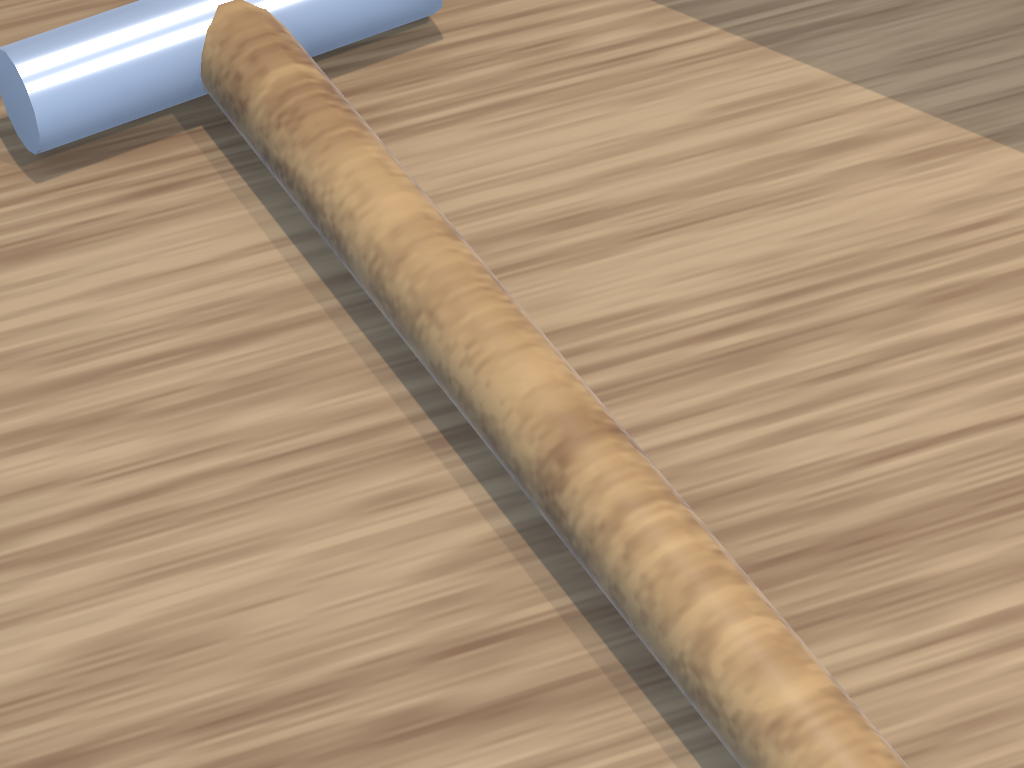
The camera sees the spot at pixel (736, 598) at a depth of 58 centimeters.
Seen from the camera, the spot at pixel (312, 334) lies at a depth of 67 centimeters.
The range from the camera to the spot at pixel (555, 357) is 63 centimeters.
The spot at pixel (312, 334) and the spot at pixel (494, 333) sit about 6 centimeters from each other.
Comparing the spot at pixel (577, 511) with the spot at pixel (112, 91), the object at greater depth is the spot at pixel (112, 91).
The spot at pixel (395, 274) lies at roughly 66 centimeters from the camera.
